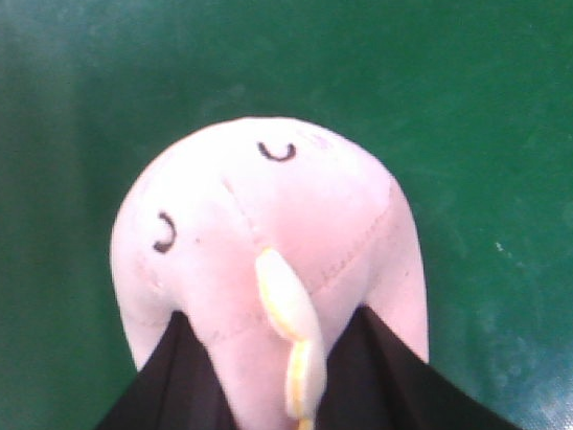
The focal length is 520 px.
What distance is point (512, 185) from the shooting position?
0.151m

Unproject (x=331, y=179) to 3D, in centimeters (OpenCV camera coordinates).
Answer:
(1.0, -0.7, 10.9)

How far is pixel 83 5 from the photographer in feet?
0.437

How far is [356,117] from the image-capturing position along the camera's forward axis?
0.465 ft

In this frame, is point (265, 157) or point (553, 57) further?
point (553, 57)

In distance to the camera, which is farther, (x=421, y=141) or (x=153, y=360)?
(x=421, y=141)

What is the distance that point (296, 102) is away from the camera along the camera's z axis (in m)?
0.139

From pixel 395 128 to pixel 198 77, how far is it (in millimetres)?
56

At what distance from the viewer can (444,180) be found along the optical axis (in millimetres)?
148

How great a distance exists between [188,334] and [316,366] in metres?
0.025

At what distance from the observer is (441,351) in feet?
0.514

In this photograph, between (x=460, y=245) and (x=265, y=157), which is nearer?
(x=265, y=157)

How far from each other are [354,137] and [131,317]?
0.074m

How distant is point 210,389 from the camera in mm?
86

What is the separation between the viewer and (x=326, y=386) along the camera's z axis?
89 mm

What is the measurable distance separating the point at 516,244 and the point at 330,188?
0.243 ft

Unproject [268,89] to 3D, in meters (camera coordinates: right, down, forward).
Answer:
(-0.005, -0.034, 0.138)

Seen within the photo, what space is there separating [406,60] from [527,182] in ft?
0.164

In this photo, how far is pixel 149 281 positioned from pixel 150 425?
37mm

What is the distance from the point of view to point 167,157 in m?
0.114

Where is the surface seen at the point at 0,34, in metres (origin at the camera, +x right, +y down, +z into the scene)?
(-0.075, -0.047, 0.134)
